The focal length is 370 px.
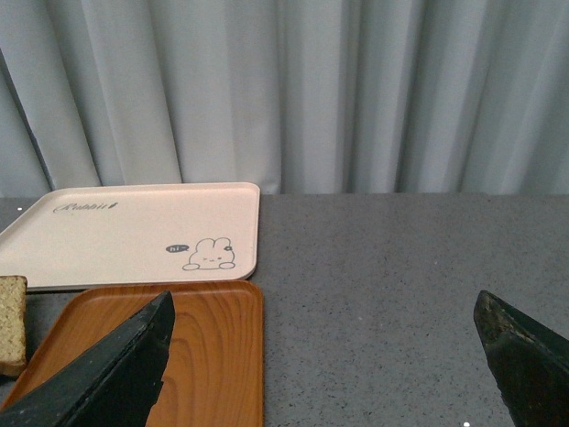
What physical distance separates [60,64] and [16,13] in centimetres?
7.4

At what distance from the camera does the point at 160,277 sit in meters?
0.465

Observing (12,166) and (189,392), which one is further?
(12,166)

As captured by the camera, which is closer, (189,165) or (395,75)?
(395,75)

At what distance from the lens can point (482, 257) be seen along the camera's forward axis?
1.610 feet

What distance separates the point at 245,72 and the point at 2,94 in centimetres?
36.6

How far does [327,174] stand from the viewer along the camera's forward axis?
2.114 feet

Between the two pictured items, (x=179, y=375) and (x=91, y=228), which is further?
(x=91, y=228)

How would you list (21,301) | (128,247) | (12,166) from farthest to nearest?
(12,166)
(128,247)
(21,301)

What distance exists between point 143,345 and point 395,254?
45.8 centimetres

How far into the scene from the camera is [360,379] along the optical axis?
1.102ft

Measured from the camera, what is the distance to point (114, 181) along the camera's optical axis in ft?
2.161

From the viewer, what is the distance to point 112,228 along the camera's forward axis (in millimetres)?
567

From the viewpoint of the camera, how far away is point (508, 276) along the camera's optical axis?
0.457 meters

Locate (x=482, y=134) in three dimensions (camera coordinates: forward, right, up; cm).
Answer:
(62.3, 34.1, 13.7)

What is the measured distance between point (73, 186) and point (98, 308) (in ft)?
1.050

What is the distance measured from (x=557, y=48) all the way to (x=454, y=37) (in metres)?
0.149

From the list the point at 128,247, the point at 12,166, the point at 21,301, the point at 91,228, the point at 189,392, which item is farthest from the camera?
the point at 12,166

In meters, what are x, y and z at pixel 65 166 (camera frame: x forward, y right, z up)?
(0.619, -0.372, 0.080)

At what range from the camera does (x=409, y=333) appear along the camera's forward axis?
0.382 metres

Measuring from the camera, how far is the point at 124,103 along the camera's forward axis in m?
0.559

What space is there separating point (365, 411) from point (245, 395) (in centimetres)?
10.5

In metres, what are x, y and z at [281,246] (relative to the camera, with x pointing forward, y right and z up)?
(0.522, -0.004, -0.046)
